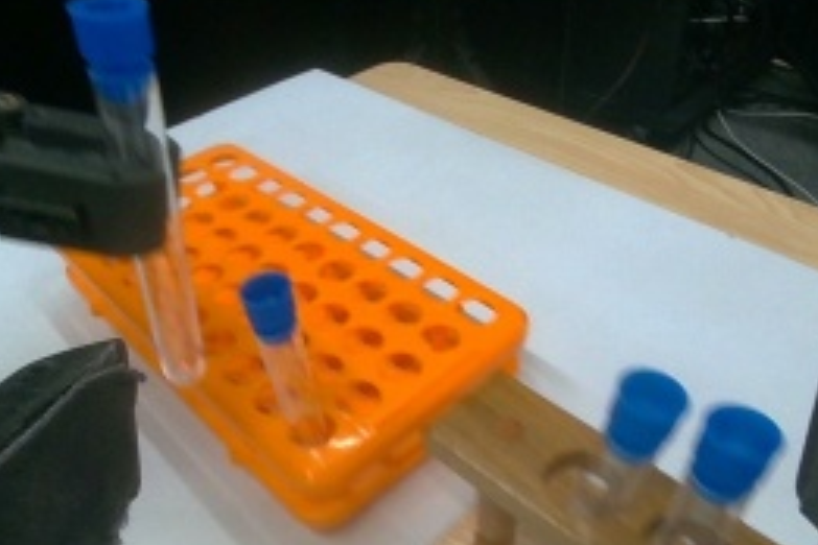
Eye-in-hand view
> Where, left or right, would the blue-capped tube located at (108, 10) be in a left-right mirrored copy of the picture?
right
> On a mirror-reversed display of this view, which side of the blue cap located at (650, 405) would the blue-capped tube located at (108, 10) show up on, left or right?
right
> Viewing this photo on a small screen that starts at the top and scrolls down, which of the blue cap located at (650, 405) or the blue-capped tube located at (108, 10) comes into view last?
the blue cap
